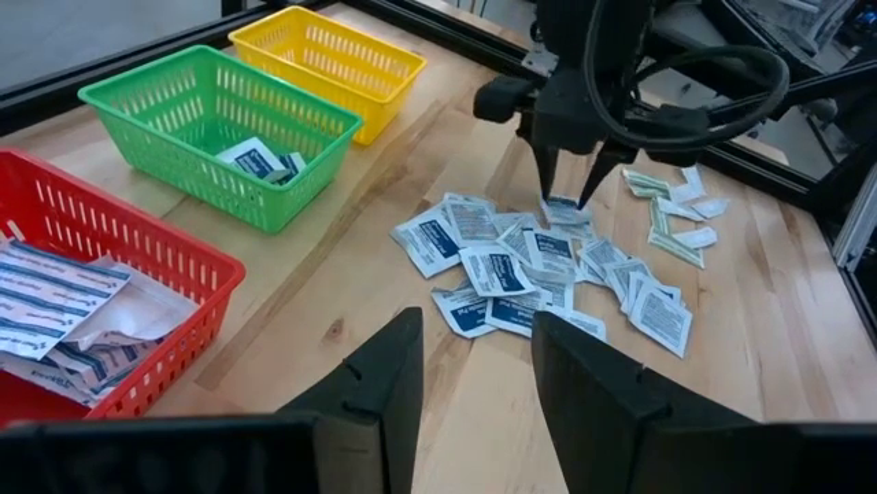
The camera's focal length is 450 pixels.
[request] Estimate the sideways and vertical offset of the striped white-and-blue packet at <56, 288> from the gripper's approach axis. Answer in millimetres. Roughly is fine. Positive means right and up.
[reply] -202, -37
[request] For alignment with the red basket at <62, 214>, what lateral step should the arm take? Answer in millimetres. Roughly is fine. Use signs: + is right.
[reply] -224
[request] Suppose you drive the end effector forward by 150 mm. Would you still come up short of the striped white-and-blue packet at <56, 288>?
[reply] no
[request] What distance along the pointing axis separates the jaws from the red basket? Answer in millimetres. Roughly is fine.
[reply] 141
